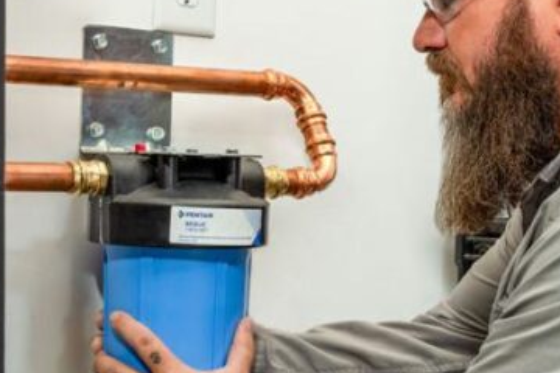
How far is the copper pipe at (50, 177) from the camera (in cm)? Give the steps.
Edge pixels: (3, 176), (110, 176)
True size ≈ 8.4 cm
Size in pixels = 110 − 3 = 107 px
Focal length ≈ 1220 px
Distance from the camera = focal length × true size / size in pixels = 1220 × 8.4 / 107 = 95.8 cm
